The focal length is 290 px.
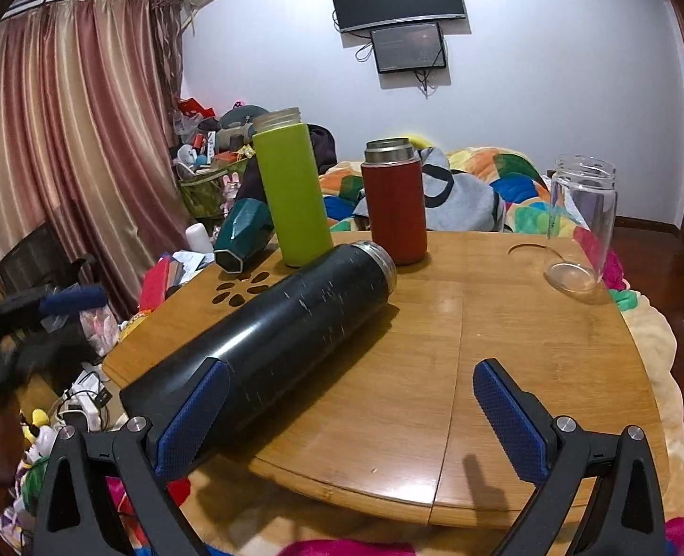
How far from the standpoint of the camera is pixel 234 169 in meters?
1.61

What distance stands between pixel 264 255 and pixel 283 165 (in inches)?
5.97

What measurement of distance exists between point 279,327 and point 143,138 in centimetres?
203.6

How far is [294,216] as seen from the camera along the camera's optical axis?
0.32m

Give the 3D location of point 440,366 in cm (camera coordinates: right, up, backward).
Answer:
(6.6, -6.0, -18.3)

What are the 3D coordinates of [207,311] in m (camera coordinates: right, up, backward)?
(-0.150, -0.037, -0.300)

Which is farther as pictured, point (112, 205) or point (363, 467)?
point (112, 205)

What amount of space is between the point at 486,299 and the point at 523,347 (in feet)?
0.21

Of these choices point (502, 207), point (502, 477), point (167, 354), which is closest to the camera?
point (502, 477)

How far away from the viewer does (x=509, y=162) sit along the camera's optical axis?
760mm

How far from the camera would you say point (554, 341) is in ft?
0.57

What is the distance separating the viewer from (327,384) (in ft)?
0.62

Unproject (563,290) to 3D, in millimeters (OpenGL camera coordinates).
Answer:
(209, -11, -218)

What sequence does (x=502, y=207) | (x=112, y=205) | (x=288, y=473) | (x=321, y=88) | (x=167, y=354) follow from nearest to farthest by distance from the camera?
(x=288, y=473) < (x=167, y=354) < (x=502, y=207) < (x=112, y=205) < (x=321, y=88)

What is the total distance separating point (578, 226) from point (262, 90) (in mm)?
2108

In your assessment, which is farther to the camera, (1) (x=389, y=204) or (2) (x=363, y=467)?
(1) (x=389, y=204)

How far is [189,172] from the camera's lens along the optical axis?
1.72m

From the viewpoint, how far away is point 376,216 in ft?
0.96

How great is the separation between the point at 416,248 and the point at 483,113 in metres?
1.61

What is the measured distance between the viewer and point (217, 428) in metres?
0.13

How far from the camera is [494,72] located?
1.19 meters

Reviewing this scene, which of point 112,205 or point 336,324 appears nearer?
point 336,324

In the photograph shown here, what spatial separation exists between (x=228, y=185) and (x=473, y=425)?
1.30m
